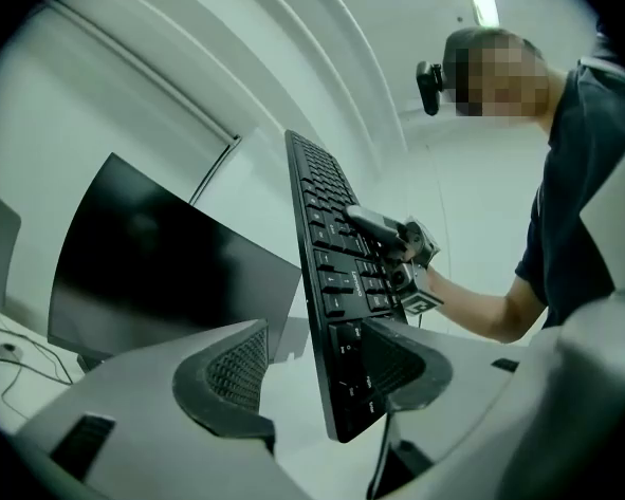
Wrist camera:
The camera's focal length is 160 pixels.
Give me the range from the camera to the surface at (312,269). 4.3 inches.
Which sits closer to the camera, the keyboard at (332,251) or the surface at (281,292), in this frame? The keyboard at (332,251).
Give me the depth of the surface at (246,168). 25.1 inches.
Let me know the depth of the surface at (333,349). 3.5 inches.
